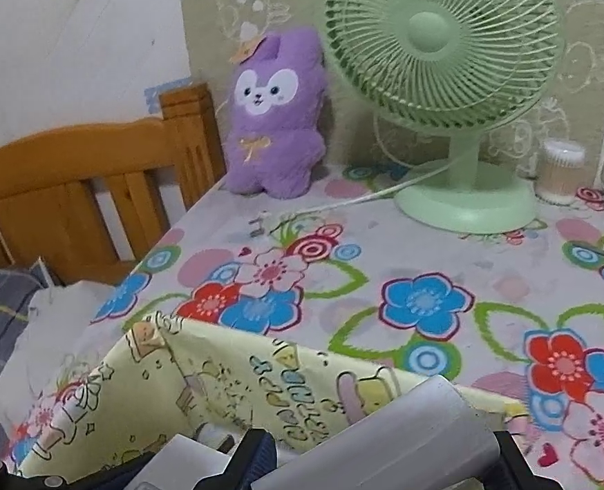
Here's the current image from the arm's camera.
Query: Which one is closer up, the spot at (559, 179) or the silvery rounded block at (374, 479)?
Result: The silvery rounded block at (374, 479).
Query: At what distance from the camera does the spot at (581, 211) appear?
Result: Around 17.6 in.
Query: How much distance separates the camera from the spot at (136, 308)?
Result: Around 15.6 in.
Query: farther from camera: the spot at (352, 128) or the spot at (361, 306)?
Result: The spot at (352, 128).
